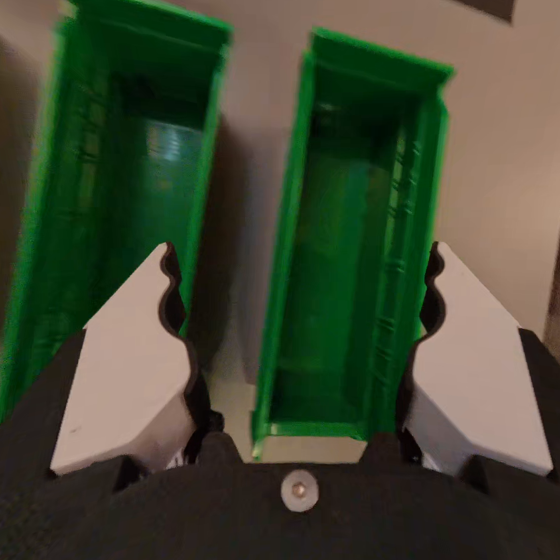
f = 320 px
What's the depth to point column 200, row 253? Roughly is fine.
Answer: Point column 200, row 253 sits about 32 centimetres away.
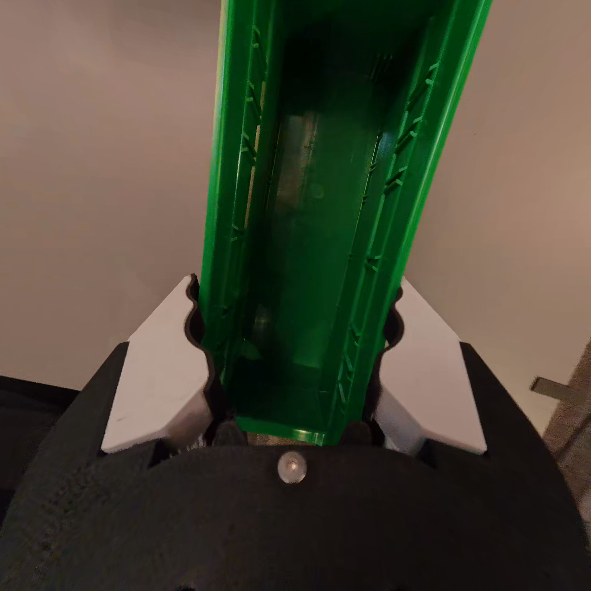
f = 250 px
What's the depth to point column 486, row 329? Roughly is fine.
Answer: Point column 486, row 329 sits about 29 centimetres away.
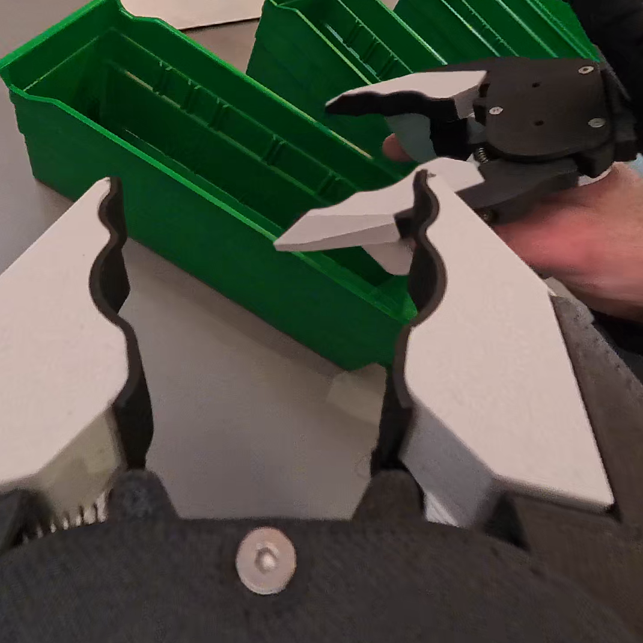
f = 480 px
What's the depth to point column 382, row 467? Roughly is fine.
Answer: Point column 382, row 467 sits about 34 centimetres away.
